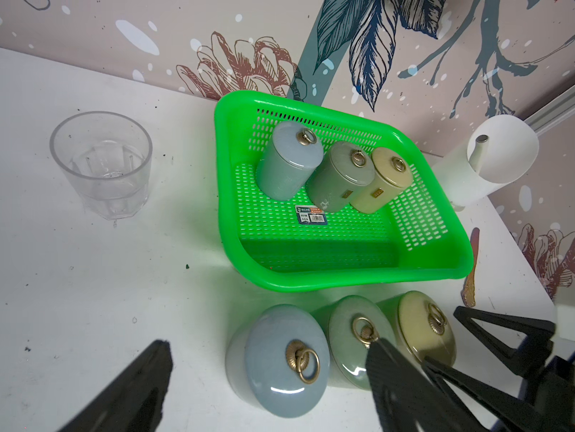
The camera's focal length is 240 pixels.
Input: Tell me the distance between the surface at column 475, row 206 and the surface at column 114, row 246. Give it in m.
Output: 0.783m
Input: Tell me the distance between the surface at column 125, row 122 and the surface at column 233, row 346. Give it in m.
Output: 0.245m
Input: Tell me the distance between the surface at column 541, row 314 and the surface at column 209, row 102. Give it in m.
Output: 0.780m
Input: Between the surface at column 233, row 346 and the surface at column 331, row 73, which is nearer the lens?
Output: the surface at column 233, row 346
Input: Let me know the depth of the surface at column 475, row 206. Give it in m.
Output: 0.655m
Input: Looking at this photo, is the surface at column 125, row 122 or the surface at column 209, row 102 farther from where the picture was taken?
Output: the surface at column 209, row 102
